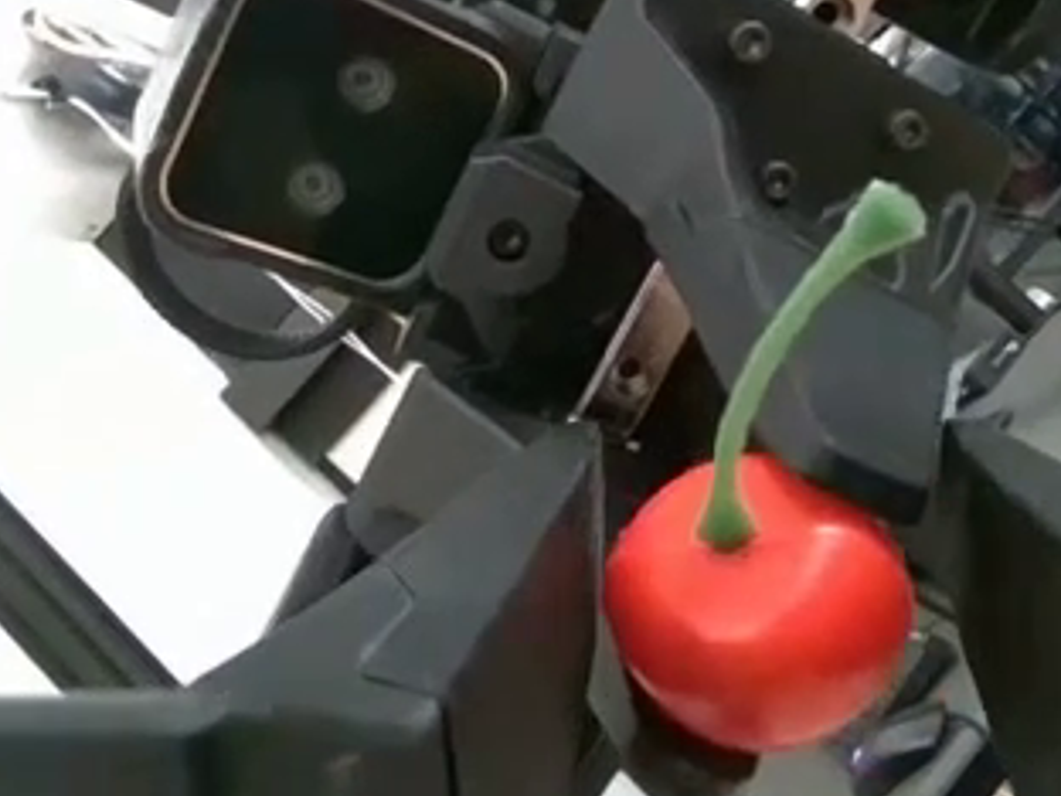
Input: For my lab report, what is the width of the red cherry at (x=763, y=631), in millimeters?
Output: ~25 mm
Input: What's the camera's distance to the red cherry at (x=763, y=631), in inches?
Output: ~3.3 in
